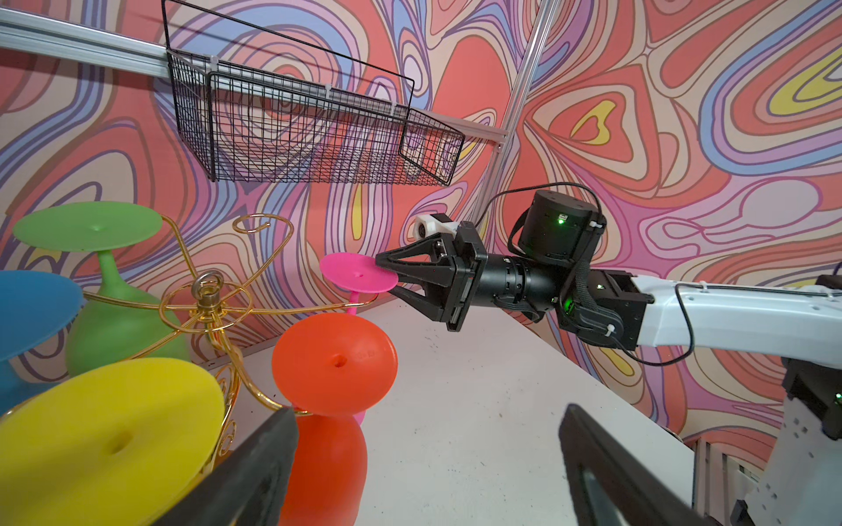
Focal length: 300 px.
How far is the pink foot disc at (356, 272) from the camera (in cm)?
28.5
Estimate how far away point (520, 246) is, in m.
0.32
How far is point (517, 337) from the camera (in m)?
0.82
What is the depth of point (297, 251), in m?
0.60
